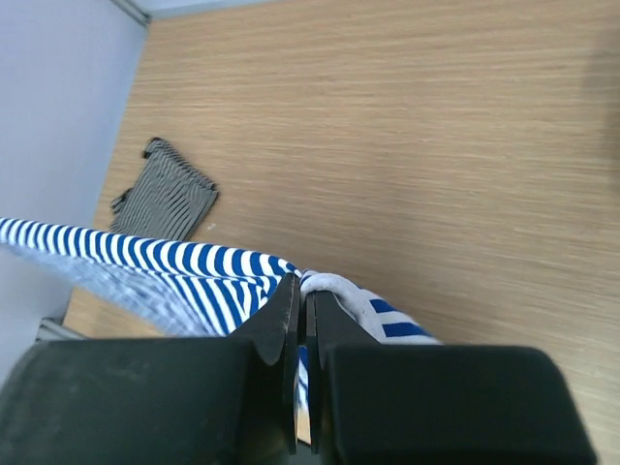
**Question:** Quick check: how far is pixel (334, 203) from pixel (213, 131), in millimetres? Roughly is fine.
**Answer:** 275

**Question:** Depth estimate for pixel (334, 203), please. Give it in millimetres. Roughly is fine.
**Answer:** 543

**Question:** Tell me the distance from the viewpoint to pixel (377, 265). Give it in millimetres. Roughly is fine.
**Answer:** 503

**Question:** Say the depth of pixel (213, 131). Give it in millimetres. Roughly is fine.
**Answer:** 666

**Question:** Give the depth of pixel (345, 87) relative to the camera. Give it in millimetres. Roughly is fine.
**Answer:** 562

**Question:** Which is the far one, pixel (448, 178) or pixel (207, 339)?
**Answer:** pixel (448, 178)

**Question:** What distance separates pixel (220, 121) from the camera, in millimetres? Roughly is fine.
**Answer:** 662

